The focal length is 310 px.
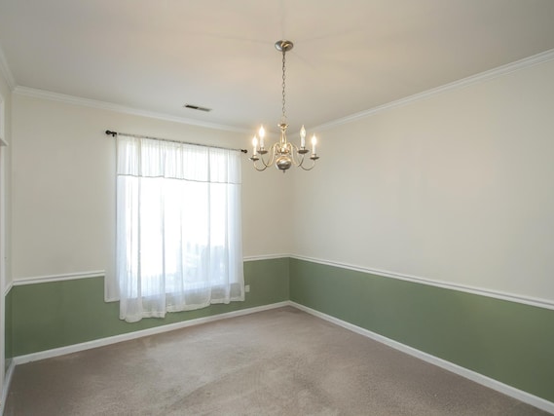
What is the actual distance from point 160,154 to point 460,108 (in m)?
3.25

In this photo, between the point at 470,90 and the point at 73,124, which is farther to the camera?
the point at 73,124

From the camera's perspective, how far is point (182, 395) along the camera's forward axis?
2547mm

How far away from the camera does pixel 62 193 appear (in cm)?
330

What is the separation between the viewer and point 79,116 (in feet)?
11.1

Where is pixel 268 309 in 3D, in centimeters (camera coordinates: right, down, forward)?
(-13, 153, 473)

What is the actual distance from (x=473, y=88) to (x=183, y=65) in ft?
8.30

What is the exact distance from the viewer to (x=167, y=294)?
153 inches

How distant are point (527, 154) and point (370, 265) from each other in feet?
6.19

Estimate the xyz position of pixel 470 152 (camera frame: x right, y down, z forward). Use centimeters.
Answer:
(174, -50, 279)

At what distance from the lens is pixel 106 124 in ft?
11.6

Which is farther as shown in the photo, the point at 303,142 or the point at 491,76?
the point at 491,76

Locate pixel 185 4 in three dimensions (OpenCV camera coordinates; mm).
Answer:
(-523, -1165, 1805)

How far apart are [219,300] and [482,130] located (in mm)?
3574

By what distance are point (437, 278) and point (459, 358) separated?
723mm

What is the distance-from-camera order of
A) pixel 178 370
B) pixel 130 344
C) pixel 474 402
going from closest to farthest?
1. pixel 474 402
2. pixel 178 370
3. pixel 130 344

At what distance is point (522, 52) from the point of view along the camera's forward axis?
91.3 inches

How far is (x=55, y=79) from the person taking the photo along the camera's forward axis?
9.41 ft

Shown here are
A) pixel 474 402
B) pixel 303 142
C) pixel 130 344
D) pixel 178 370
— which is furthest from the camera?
pixel 130 344

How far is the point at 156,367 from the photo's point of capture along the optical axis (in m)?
2.99

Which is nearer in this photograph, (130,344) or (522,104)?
(522,104)

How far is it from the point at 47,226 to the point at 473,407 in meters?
4.13

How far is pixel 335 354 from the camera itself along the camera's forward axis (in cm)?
324
